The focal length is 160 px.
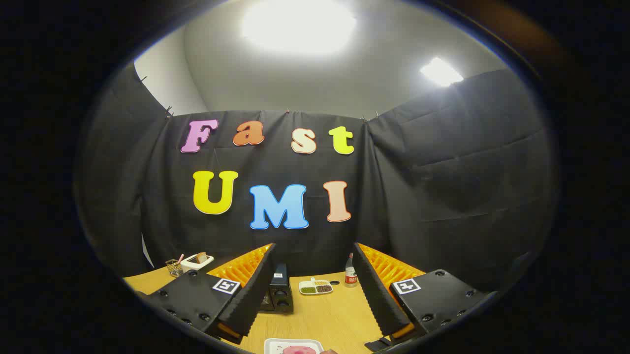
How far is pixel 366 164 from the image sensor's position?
120.0 cm

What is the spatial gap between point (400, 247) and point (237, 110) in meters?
1.719

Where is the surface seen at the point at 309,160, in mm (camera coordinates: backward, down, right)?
(-1132, -191, -71)

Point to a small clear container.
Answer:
(173, 268)

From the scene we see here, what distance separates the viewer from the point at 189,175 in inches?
33.80

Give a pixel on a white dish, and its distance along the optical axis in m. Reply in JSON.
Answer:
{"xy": [316, 286], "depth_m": 0.632}

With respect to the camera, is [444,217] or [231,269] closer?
[231,269]

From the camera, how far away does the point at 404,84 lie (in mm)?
1676

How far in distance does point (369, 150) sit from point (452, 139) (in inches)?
27.86

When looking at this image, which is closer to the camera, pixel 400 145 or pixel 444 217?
pixel 444 217

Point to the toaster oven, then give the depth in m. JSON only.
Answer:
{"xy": [279, 294], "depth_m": 0.369}

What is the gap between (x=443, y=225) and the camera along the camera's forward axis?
24.49 inches

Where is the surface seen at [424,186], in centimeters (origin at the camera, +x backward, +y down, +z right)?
(-78.8, 1.8, 60.0)

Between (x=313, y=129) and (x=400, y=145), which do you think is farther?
(x=313, y=129)

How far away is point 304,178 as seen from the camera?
3.508ft

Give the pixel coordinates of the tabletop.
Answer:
(339, 314)

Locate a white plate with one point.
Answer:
[275,345]

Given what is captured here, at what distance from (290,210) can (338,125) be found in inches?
36.89

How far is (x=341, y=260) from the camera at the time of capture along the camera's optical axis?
927 mm

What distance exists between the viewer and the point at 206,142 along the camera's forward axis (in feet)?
3.208

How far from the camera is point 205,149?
95.7cm

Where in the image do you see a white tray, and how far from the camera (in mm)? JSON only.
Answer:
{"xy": [197, 261], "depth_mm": 544}

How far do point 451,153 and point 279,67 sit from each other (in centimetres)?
236.7
